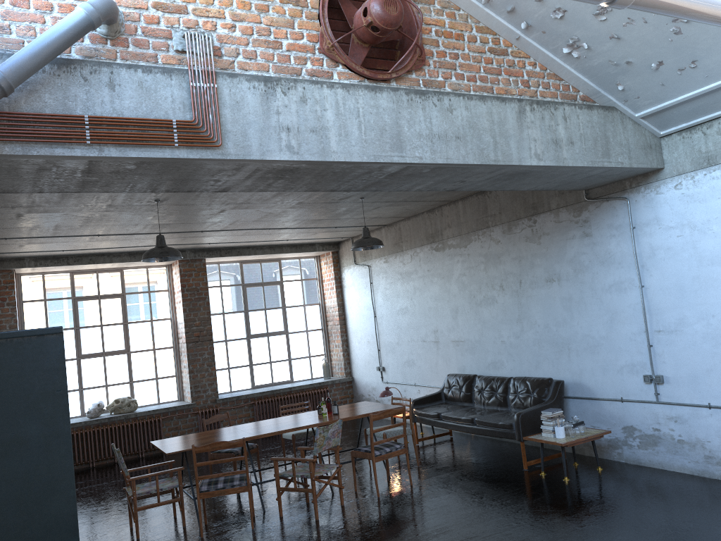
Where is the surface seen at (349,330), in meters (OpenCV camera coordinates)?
(-0.25, 1.36, 14.07)

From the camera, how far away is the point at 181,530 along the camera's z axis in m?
7.04

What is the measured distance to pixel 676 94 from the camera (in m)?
6.30

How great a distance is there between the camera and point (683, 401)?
6.98 meters

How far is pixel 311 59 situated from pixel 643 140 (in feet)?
12.9

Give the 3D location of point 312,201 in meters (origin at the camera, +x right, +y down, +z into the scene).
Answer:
(-0.70, -1.01, 9.06)

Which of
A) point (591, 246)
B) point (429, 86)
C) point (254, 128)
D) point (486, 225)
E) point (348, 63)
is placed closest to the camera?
point (254, 128)

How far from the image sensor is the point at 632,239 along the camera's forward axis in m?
7.38

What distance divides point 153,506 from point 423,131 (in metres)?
5.07

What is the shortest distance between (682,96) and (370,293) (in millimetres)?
7806

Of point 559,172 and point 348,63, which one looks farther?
point 559,172

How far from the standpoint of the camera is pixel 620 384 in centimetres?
771

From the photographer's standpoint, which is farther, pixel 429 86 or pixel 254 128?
pixel 429 86

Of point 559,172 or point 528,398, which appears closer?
point 559,172

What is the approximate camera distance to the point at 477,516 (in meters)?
6.37

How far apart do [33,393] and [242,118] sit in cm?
241

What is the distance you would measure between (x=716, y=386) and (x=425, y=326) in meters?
5.41

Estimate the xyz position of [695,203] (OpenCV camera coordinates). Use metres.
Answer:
(3.60, -0.71, 6.71)

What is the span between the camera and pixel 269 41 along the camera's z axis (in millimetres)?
4999

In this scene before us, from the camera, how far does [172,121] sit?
4.42m

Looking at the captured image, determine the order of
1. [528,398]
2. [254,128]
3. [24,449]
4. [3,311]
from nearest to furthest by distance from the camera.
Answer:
[24,449], [254,128], [528,398], [3,311]

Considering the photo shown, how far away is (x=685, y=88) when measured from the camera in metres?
6.18

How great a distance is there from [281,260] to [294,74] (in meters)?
9.61
